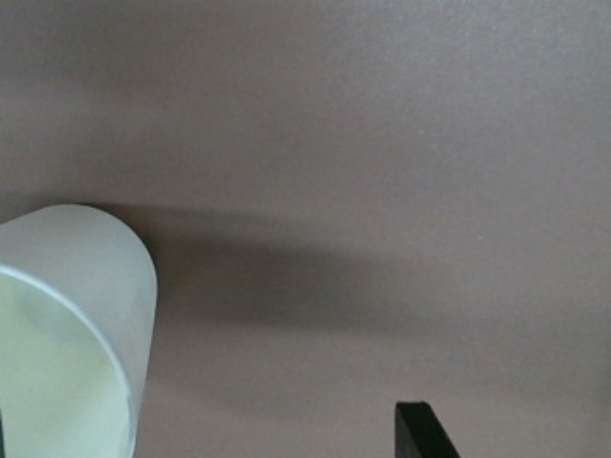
1. Can you tell if the point at (205, 112) is more than 30 cm away from the camera?
No.
2. Depth reading at the point at (266, 120) (cm)? Reply in plain English.
The image puts the point at (266, 120) at a depth of 21.1 cm.
3. From this vantage point, how far off is the point at (385, 242) (cm)? Reply in plain English.
In this image, the depth of the point at (385, 242) is roughly 22.5 cm.
